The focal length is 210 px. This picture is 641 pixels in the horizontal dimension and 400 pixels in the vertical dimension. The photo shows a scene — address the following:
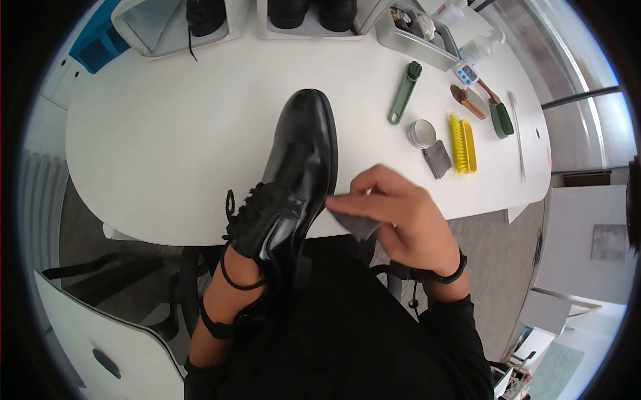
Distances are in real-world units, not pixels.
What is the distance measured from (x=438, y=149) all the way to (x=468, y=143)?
10.8 centimetres

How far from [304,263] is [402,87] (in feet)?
1.251

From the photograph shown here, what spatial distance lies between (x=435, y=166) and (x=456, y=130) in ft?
0.380

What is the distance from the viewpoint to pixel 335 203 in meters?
0.202

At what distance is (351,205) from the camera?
193 mm

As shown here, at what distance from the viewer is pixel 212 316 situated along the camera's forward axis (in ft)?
0.657

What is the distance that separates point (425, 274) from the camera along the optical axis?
0.241 metres

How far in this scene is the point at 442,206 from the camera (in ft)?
1.252

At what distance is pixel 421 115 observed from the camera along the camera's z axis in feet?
1.191

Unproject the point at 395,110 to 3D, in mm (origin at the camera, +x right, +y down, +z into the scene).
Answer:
(126, -186, 349)

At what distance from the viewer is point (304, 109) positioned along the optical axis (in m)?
0.205

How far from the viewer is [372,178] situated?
19.0 centimetres

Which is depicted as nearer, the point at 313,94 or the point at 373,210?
the point at 373,210

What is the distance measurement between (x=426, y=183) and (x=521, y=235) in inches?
93.48

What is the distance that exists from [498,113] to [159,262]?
1583mm

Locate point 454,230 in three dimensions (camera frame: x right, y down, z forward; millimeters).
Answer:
(868, 164, 1235)

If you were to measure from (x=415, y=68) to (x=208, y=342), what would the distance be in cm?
64.2

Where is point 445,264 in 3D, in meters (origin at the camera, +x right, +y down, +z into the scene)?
(0.129, 0.065, 0.197)

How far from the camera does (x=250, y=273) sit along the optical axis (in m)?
0.200
